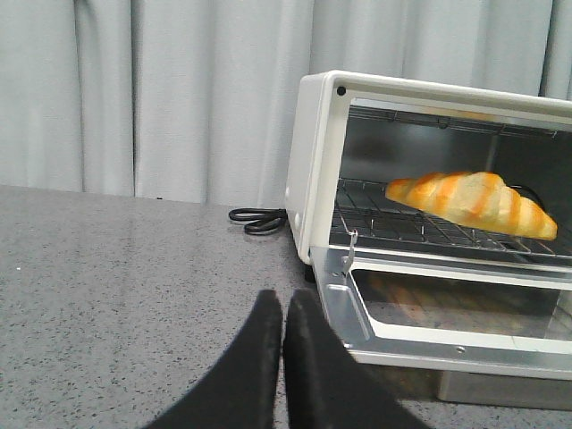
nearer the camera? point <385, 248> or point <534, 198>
Point <385, 248>.
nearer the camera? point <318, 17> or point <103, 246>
Point <103, 246>.
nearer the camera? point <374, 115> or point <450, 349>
Point <450, 349>.
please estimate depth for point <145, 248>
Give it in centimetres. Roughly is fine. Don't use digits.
Forty-eight centimetres.
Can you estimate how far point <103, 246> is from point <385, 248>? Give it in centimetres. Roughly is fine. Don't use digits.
Twenty-nine centimetres.
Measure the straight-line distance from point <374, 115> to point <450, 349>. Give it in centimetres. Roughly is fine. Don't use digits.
Twenty-seven centimetres.
